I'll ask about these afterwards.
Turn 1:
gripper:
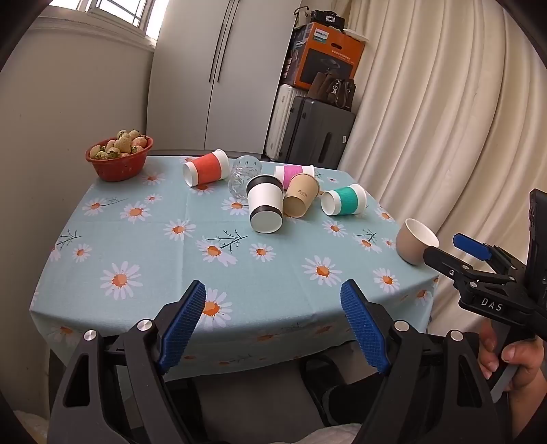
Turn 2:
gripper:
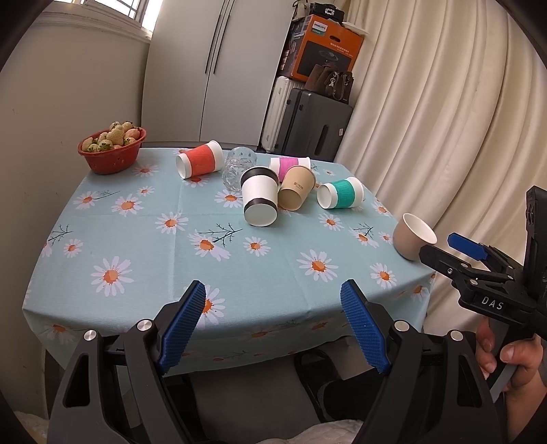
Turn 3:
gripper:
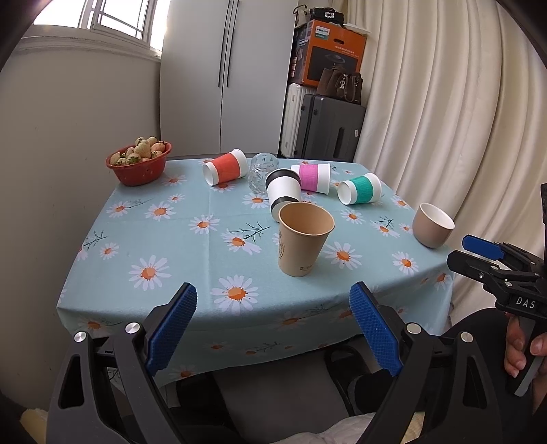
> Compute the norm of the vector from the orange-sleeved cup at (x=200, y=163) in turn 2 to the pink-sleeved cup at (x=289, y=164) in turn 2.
7.6in
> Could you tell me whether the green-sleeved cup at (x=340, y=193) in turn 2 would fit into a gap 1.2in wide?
No
